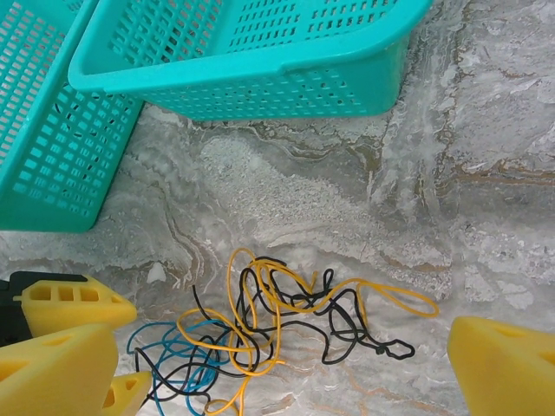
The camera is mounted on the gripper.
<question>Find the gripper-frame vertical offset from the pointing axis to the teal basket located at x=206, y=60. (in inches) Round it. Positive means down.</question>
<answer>-3</answer>
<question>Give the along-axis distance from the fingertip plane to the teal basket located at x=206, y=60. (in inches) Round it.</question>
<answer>5</answer>
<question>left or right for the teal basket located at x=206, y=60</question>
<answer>left</answer>
